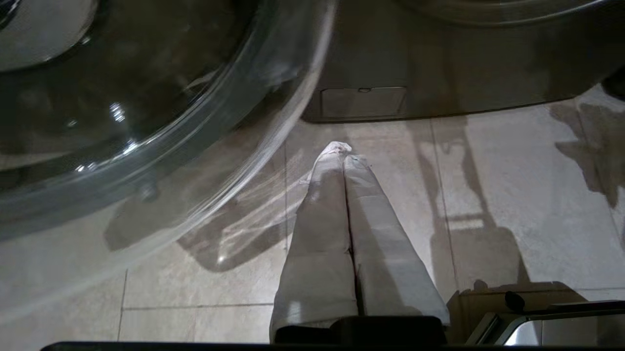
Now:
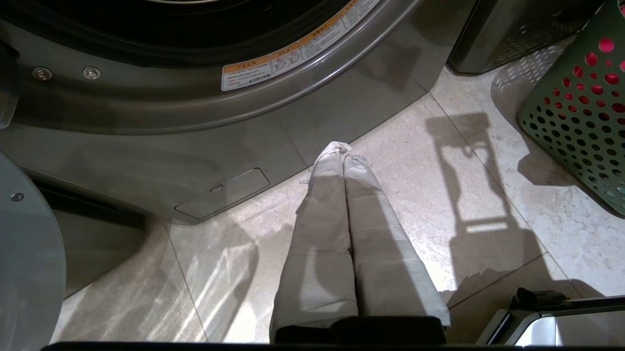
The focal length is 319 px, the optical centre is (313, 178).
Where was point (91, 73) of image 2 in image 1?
out of view
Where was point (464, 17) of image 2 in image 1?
out of view
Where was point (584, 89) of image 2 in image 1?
out of view
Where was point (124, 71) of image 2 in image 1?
out of view
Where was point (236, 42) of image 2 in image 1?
out of view
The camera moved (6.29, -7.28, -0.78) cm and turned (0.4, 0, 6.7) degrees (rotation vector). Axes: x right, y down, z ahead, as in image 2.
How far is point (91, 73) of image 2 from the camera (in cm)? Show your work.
In image 1: out of view, so can't triangulate
Depth by eye ≈ 30.1 cm
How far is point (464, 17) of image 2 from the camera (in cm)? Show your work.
In image 1: out of view, so can't triangulate
Depth by eye ≈ 53.9 cm
